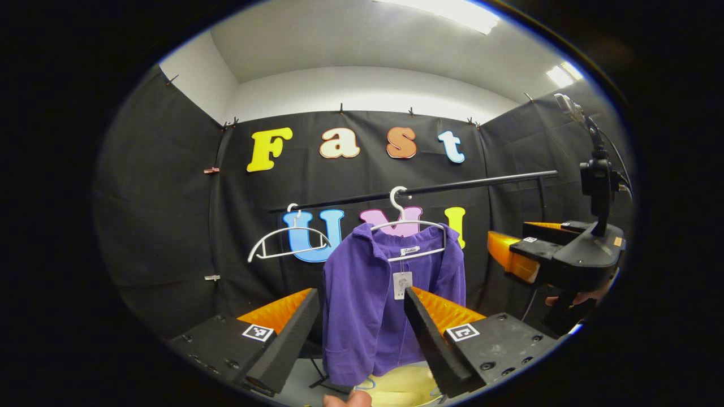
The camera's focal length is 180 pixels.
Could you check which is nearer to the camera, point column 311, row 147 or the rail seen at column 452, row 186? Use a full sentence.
Of point column 311, row 147 and the rail seen at column 452, row 186, the shallower in depth is the rail seen at column 452, row 186.

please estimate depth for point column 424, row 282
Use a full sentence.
The depth at point column 424, row 282 is 447 millimeters.

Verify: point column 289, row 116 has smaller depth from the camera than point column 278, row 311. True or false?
false

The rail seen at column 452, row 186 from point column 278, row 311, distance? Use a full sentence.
The segment joining the rail seen at column 452, row 186 and point column 278, row 311 has a length of 419 millimeters.

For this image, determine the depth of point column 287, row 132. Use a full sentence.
Along the camera's viewing axis, point column 287, row 132 is 985 millimeters out.

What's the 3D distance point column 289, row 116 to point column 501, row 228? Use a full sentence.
In the real scene, point column 289, row 116 and point column 501, row 228 are separated by 1655 millimeters, point to point.

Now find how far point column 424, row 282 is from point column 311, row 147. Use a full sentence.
Taking depth into account, point column 311, row 147 and point column 424, row 282 are 967 millimeters apart.

